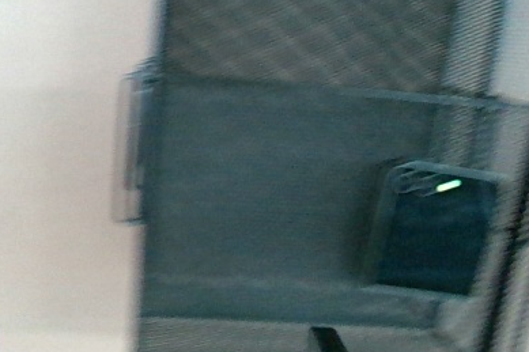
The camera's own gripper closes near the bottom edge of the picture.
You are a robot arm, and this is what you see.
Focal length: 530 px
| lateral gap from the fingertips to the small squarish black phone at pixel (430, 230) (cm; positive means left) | -16 |
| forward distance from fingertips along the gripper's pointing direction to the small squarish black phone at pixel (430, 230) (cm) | 15 |
